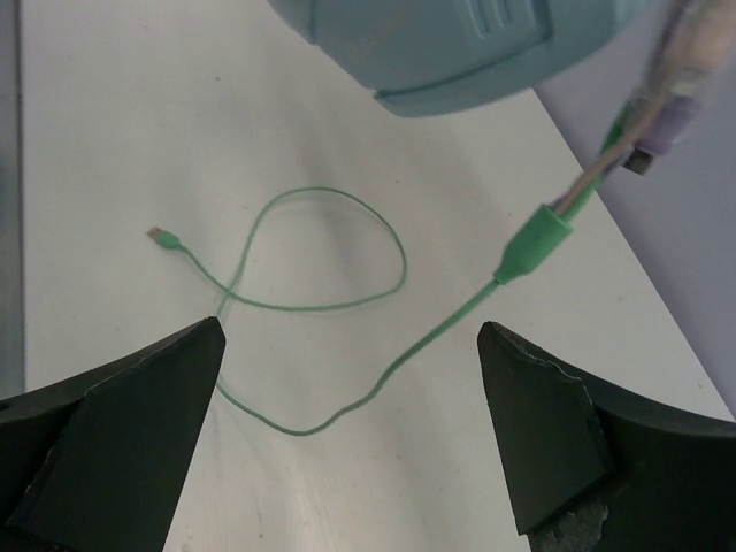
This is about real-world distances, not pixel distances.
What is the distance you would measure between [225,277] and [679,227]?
0.542m

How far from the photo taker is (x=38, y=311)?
384 millimetres

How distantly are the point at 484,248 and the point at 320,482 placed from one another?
0.321 meters

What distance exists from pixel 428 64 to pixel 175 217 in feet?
1.222

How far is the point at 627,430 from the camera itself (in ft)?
0.219

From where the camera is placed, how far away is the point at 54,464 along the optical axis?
0.072 meters

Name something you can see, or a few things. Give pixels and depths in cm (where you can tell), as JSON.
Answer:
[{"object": "cable", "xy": [347, 305]}, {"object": "earcup", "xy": [460, 47], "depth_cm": 14.6}]

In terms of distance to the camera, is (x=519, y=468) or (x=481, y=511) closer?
(x=519, y=468)

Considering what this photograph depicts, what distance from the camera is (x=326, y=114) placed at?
57.8cm

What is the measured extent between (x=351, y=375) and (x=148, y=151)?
32.6cm

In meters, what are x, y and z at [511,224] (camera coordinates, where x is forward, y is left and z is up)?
(0.571, -0.181, 0.074)

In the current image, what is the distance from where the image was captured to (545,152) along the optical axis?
65.6 cm

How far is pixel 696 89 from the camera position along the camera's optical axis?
0.400ft

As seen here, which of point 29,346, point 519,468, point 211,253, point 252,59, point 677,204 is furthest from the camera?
point 252,59

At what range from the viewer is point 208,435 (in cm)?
37.4

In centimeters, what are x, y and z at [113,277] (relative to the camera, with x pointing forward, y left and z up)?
(41.4, 23.6, 0.5)

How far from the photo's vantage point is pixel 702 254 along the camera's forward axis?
0.535 meters

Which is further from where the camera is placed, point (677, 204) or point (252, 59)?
point (252, 59)
